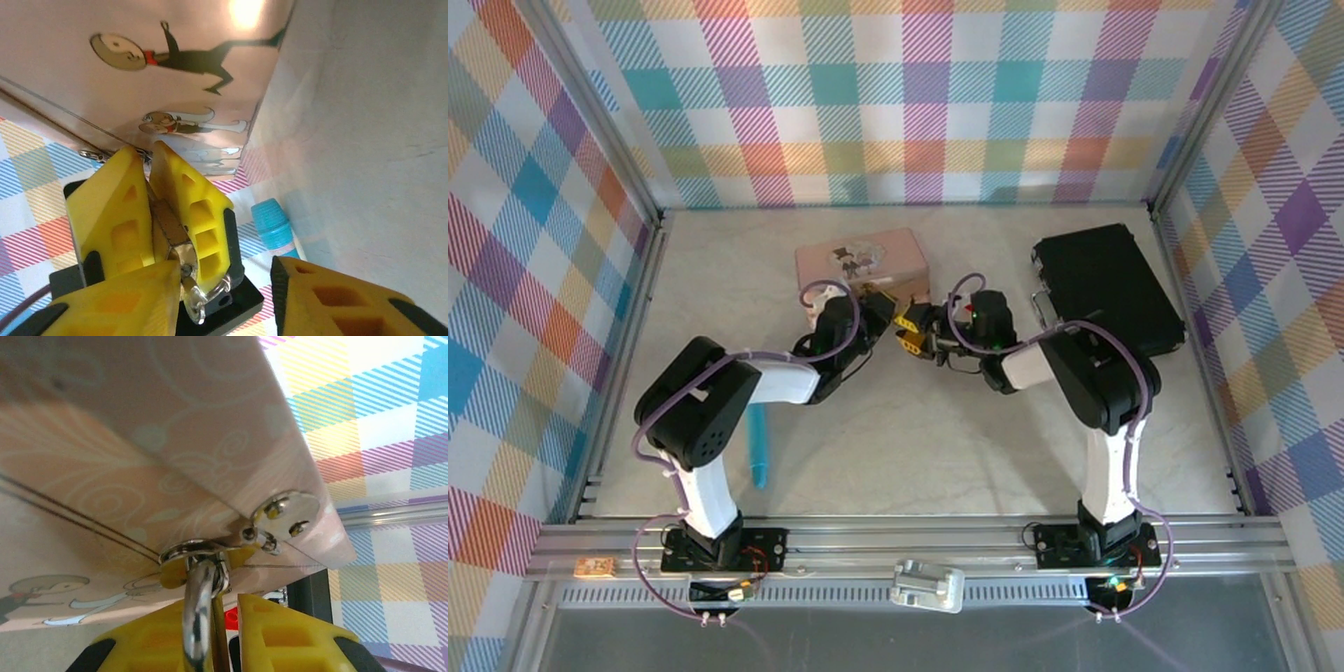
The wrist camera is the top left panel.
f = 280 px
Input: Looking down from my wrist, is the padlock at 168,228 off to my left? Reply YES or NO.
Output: YES
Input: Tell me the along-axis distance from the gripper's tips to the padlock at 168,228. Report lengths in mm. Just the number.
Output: 8
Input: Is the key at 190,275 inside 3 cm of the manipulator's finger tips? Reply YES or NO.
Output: YES
